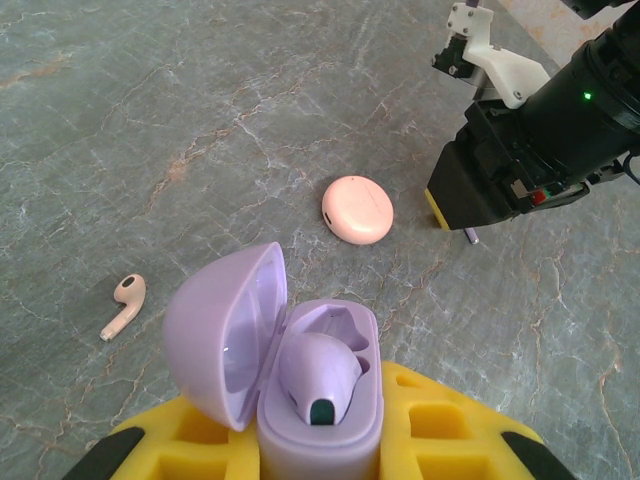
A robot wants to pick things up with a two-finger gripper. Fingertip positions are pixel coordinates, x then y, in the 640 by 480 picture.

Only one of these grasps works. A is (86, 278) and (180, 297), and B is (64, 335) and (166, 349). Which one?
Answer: A

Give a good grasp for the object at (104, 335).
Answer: [[121, 359], [132, 267]]

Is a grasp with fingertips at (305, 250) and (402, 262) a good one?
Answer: No

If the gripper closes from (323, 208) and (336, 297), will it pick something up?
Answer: No

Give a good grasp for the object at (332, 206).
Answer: [[313, 181], [391, 251]]

